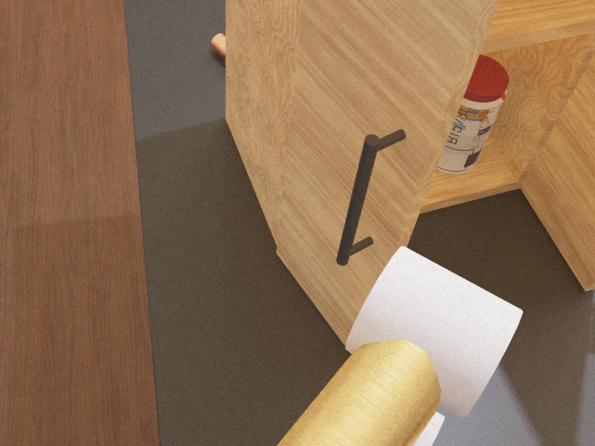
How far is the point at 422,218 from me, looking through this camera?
Roughly 913 millimeters
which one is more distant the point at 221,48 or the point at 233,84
The point at 221,48
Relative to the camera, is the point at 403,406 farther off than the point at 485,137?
No
